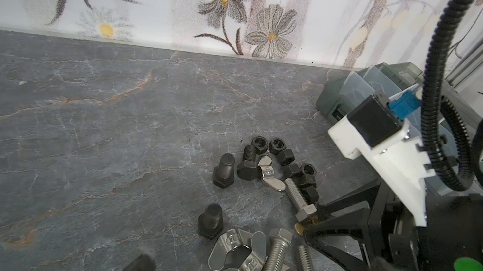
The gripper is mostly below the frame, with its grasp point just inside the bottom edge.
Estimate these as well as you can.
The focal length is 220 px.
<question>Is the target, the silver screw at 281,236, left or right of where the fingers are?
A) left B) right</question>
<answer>B</answer>
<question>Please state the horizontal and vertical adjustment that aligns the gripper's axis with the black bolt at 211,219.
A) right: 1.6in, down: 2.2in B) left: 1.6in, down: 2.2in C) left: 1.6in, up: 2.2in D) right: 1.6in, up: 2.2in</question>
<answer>B</answer>
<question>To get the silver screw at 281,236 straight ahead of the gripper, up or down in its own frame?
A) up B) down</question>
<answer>B</answer>
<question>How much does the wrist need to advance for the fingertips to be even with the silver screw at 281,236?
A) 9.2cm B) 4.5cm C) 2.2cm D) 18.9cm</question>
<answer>A</answer>
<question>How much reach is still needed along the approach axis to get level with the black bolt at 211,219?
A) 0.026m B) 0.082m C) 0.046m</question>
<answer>B</answer>
